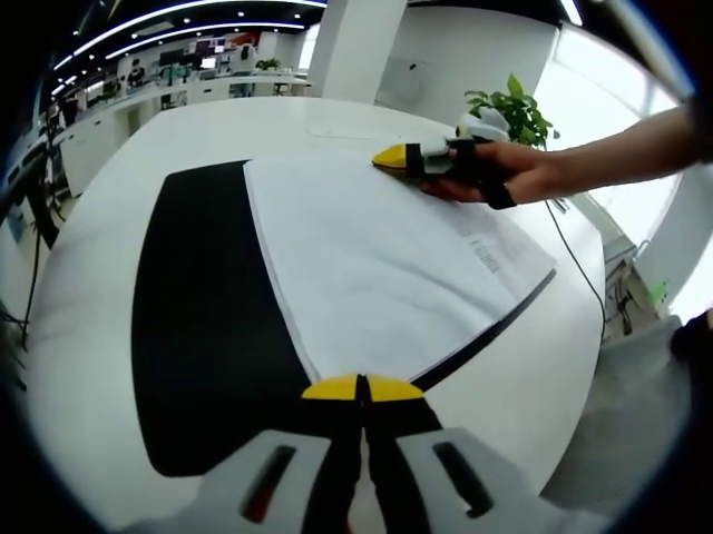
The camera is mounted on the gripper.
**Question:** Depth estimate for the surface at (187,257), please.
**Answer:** Roughly 147 millimeters from the viewpoint.

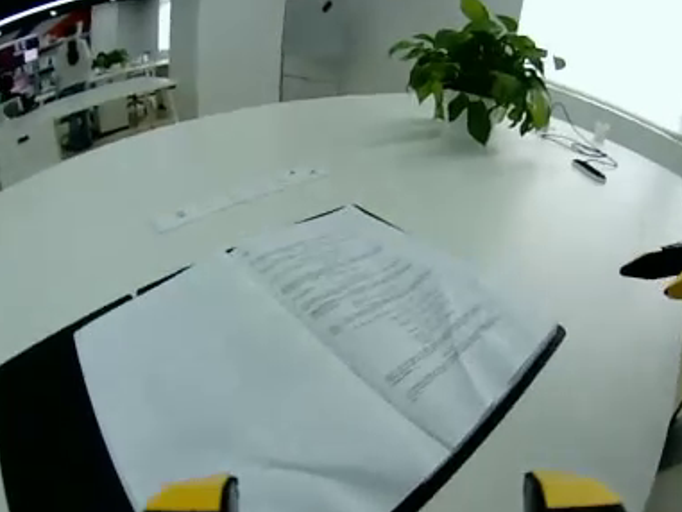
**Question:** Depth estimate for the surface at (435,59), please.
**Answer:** Roughly 785 millimeters from the viewpoint.

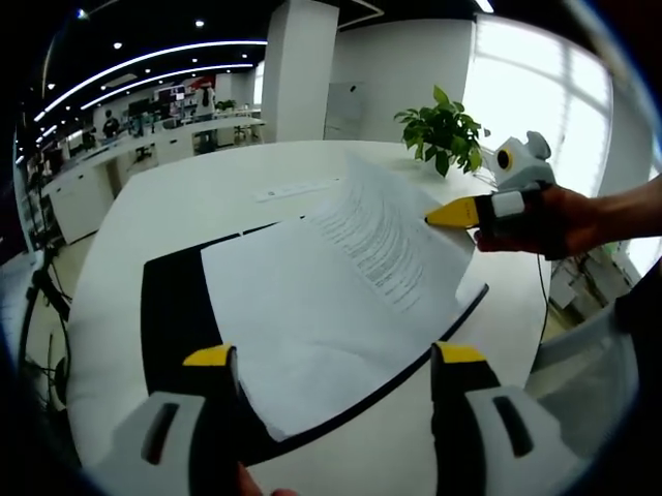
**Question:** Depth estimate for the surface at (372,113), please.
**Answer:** Roughly 2645 millimeters from the viewpoint.

